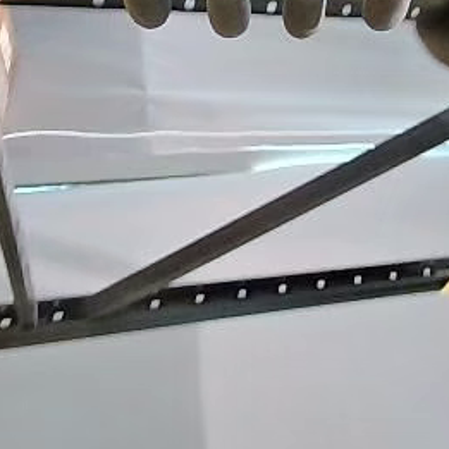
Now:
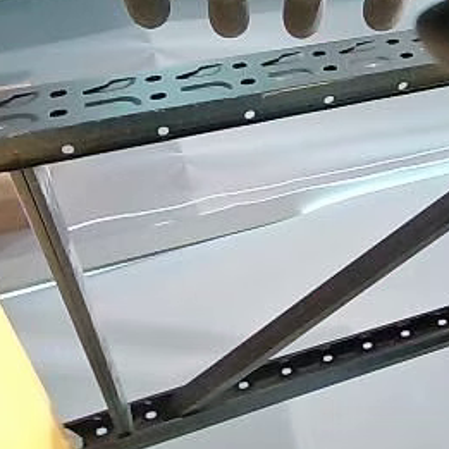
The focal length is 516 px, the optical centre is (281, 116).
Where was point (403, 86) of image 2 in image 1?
[346, 12]
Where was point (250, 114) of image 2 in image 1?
[190, 4]
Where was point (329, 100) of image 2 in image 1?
[271, 9]
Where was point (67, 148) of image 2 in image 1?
out of view
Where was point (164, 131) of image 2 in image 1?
out of view
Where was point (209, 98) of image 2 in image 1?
out of view
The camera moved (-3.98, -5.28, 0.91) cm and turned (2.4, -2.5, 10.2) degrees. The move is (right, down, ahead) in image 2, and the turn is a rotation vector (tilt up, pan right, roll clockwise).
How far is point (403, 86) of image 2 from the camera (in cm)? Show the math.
Match in image 1: (346, 12)
Lens distortion: small
Corrected for the turn = (346, 12) rotated by (-2.4, 2.5, -10.2) degrees = (351, 22)
Disparity in y = 22 - 86 = -64 px
Pixels from centre = 22 - 116 = -94 px
Depth = (focal length · move down - pixels from centre · move ahead) / disparity = (516 · (-5.28) - (-94) · 0.91) / (-64) = (-2724.48 - (-85.54)) / (-64) = -2638.94 / (-64) = 41.2 cm
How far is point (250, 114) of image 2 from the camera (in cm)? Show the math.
Match in image 1: (190, 4)
Lens distortion: small
Corrected for the turn = (190, 4) rotated by (-2.4, 2.5, -10.2) degrees = (197, 43)
Disparity in y = 43 - 114 = -71 px
Pixels from centre = 43 - 116 = -73 px
Depth = (focal length · move down - pixels from centre · move ahead) / disparity = (516 · (-5.28) - (-73) · 0.91) / (-71) = (-2724.48 - (-66.43)) / (-71) = -2658.05 / (-71) = 37.4 cm
